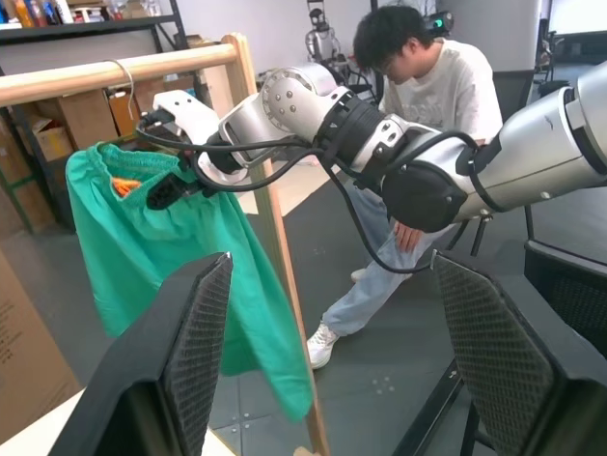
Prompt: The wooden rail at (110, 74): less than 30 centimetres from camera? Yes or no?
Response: no

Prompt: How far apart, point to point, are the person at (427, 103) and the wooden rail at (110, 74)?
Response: 100.9 centimetres

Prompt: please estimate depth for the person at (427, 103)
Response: 119.4 centimetres

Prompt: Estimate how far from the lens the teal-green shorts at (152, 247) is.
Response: 49.4 centimetres

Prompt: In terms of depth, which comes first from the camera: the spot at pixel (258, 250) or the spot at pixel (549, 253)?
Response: the spot at pixel (258, 250)

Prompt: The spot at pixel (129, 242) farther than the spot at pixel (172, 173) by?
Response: 7.6 centimetres

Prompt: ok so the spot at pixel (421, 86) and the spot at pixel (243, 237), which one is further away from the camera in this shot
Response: the spot at pixel (421, 86)

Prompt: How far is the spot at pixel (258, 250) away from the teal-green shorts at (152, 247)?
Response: 13.9 centimetres

